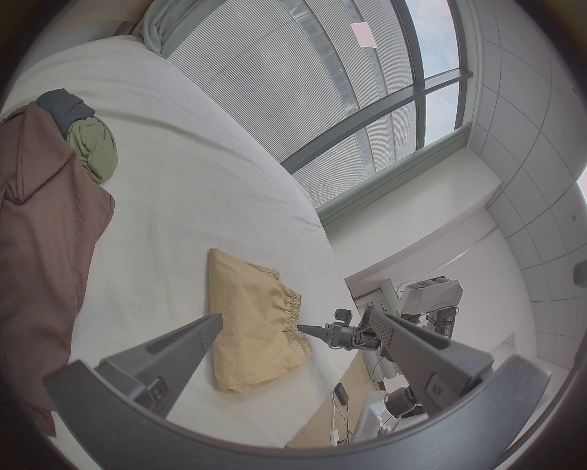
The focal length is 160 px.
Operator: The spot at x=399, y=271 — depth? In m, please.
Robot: About 2.166 m from the camera.
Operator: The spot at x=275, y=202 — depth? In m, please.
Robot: About 0.733 m from the camera.
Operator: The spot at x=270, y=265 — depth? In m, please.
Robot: About 0.458 m from the camera.
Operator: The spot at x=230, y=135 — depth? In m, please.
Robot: About 0.668 m from the camera.
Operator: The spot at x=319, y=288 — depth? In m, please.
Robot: About 0.674 m from the camera.
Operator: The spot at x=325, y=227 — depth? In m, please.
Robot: About 2.213 m from the camera.
